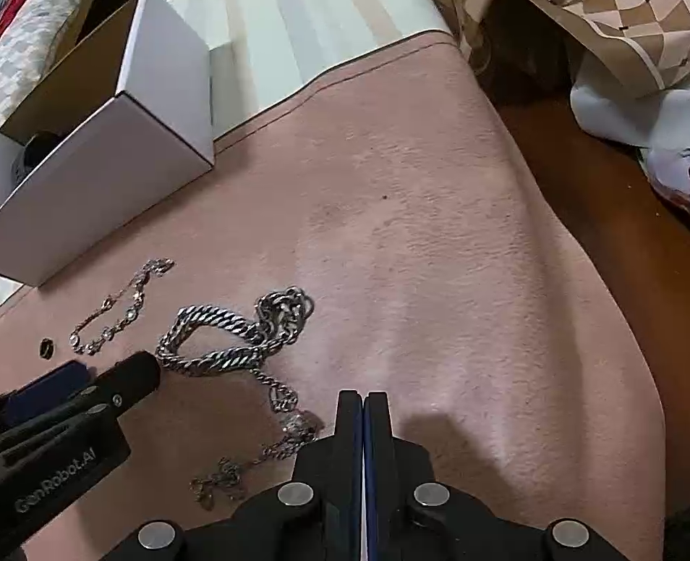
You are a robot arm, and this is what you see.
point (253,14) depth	10.5 inches
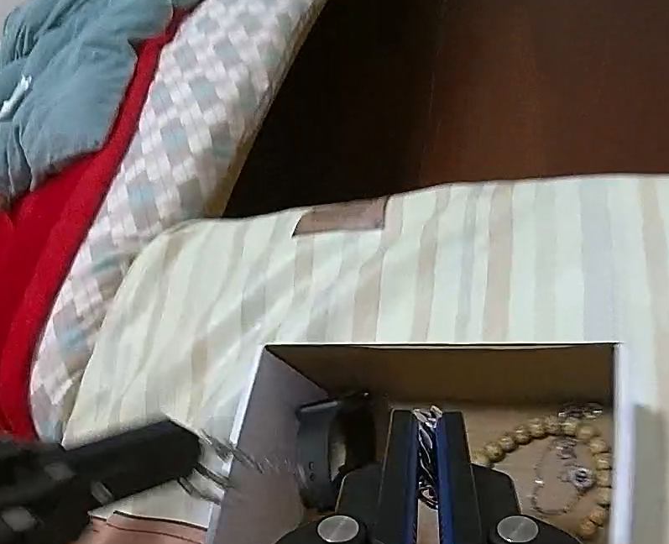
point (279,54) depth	28.4 inches
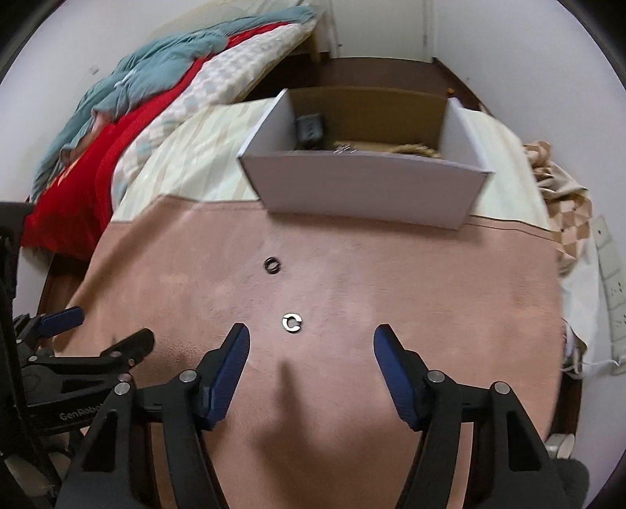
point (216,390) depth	2.8 inches
